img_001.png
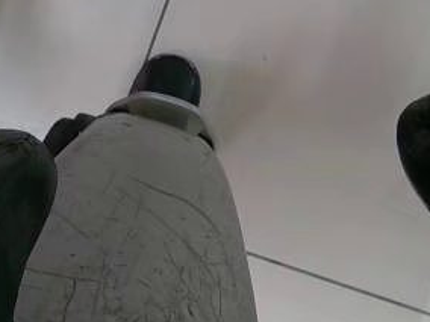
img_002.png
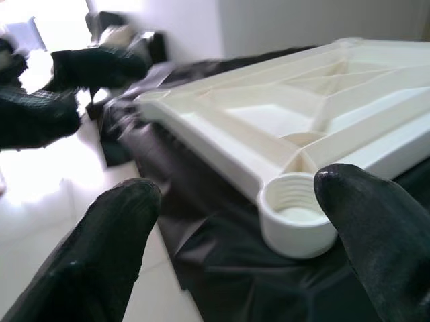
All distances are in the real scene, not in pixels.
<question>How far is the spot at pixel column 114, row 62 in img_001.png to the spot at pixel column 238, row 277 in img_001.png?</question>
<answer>Straight line: 474 mm.</answer>
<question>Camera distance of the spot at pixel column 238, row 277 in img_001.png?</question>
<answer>Depth: 142 mm.</answer>
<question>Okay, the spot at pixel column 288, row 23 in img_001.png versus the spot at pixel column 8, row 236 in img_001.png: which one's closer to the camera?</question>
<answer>It looks like the spot at pixel column 8, row 236 in img_001.png is nearer.</answer>
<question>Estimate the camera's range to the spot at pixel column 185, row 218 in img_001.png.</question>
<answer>Roughly 150 mm from the viewpoint.</answer>
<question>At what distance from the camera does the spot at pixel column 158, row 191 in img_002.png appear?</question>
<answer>The camera is 107 mm from the spot at pixel column 158, row 191 in img_002.png.</answer>
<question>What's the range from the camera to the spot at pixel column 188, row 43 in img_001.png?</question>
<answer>Around 588 mm.</answer>
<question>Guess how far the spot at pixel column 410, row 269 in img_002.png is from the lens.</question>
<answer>Close to 60 mm.</answer>
